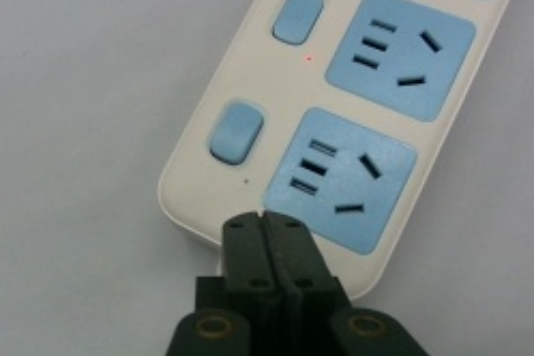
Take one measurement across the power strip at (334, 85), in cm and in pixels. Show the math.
True span ≈ 6.9 cm
Opposite edges: (234, 39), (444, 137)
Span in pixels = √((444 - 234)² + (137 - 39)²) = 232 px
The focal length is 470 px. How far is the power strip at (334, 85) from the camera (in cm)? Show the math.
Distance from the camera = focal length × true span / span in pixels = 470 × 6.9 / 232 = 14.0 cm
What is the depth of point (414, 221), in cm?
15.6
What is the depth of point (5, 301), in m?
0.174
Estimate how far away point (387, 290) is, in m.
0.153
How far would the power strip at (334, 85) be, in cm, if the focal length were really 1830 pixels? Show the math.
Distance from the camera = focal length × true span / span in pixels = 1830 × 6.9 / 232 = 54.4 cm
